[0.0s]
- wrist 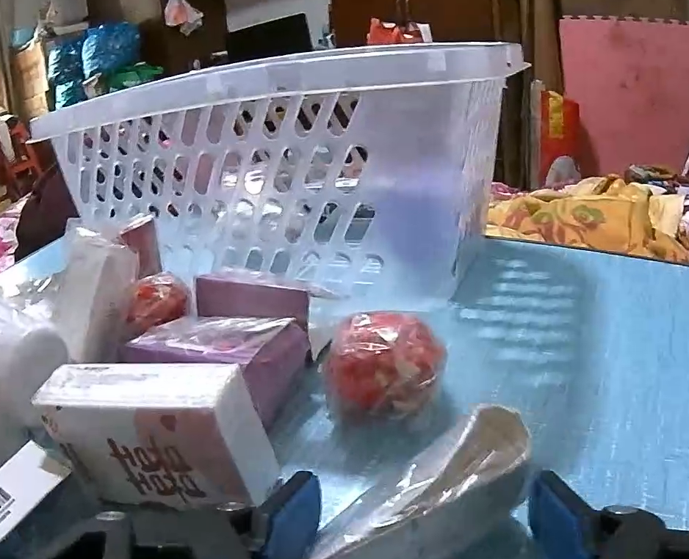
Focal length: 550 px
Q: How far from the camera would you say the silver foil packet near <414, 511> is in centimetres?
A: 10.9 centimeters
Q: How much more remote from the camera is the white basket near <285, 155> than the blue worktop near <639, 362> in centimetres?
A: 3.2 centimeters
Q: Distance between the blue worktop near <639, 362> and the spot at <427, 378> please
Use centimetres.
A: 9.9 centimeters
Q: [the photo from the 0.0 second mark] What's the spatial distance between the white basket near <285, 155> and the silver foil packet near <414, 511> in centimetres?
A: 17.5 centimeters
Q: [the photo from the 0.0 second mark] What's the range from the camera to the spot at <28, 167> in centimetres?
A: 319.5 centimeters
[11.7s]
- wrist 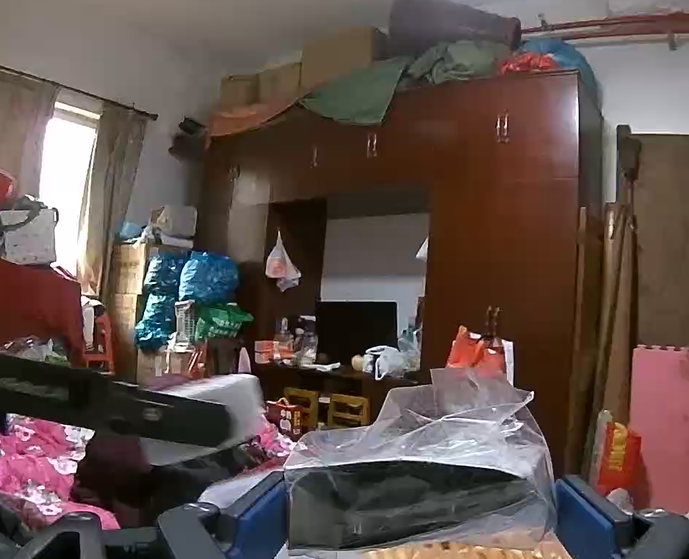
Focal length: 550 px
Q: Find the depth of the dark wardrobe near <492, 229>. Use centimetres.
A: 255.3 centimeters
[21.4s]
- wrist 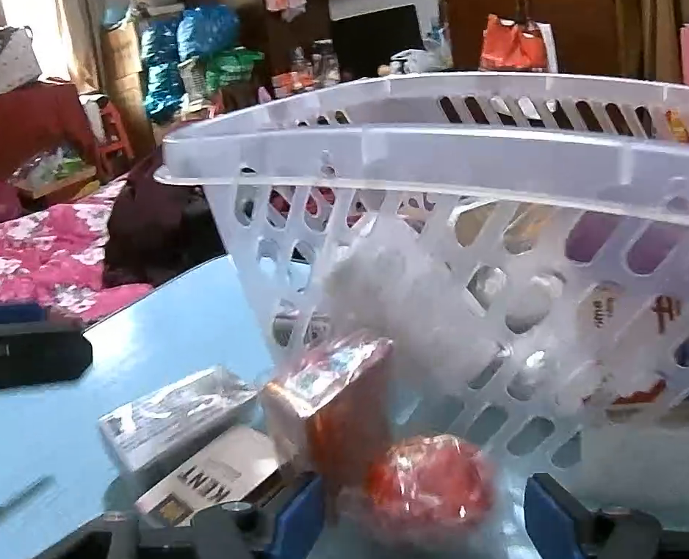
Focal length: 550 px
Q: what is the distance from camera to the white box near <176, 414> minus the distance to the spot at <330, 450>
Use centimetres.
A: 7.4 centimeters
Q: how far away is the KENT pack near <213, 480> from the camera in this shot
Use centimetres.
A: 18.5 centimeters
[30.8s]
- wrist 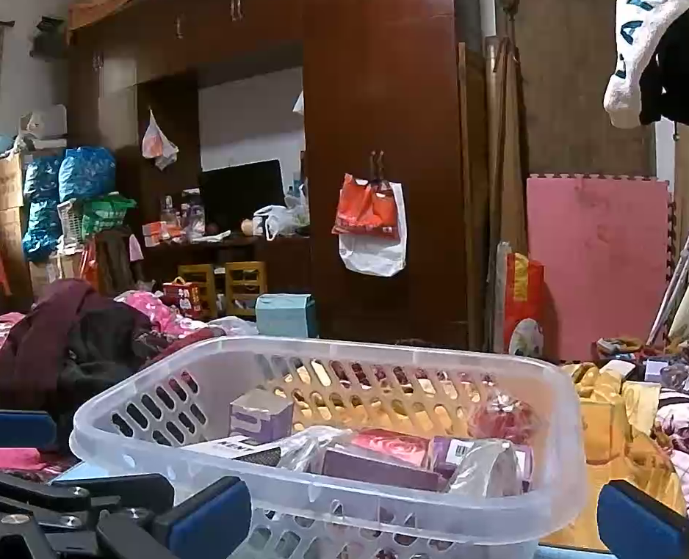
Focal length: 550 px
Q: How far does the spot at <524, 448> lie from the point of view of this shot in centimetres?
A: 30.6 centimeters
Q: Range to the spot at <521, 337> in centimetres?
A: 247.2 centimeters
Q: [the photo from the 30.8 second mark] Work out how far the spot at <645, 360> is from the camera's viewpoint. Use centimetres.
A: 141.0 centimeters
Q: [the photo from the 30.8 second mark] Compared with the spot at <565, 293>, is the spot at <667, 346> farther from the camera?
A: Nope
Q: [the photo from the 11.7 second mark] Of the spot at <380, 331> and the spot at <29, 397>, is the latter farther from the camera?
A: Nope
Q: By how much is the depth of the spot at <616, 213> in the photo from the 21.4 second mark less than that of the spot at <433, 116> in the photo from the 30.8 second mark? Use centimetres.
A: 223.8 centimeters
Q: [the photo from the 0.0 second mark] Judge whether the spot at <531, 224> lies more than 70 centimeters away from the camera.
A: Yep
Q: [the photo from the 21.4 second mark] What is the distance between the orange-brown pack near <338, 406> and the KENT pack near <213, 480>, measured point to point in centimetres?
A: 7.9 centimeters
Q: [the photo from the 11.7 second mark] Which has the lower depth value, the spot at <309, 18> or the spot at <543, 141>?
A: The spot at <543, 141>
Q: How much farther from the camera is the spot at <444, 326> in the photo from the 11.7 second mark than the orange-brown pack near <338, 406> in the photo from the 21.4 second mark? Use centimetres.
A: 250.8 centimeters
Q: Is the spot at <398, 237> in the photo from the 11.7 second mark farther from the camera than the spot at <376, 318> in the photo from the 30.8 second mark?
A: Yep
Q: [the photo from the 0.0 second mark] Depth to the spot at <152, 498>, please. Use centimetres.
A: 16.0 centimeters
